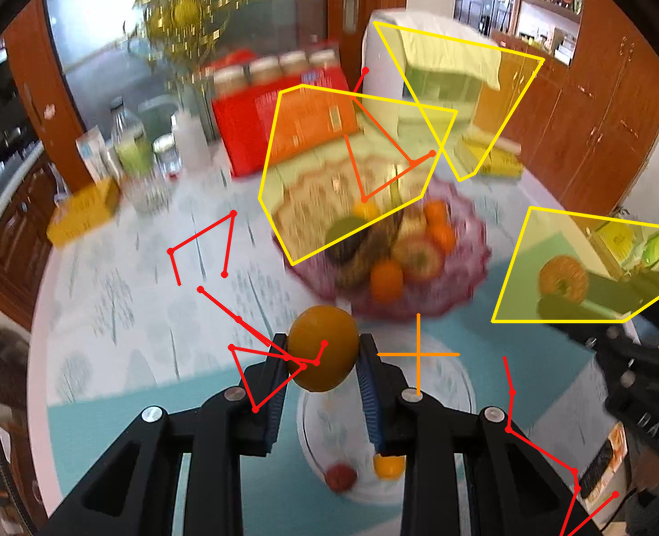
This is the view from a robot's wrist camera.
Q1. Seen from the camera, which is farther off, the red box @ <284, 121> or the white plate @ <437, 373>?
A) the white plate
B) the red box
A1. B

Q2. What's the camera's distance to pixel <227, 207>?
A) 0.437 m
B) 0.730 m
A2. A

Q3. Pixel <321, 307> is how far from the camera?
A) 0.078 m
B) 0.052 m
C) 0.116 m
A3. C

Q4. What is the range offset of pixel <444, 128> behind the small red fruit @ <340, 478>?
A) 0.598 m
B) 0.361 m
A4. B

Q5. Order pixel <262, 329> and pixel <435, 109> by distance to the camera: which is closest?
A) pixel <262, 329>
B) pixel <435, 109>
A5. A

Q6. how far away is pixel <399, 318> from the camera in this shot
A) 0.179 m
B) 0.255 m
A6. B

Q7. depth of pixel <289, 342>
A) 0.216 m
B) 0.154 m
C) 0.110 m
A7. C

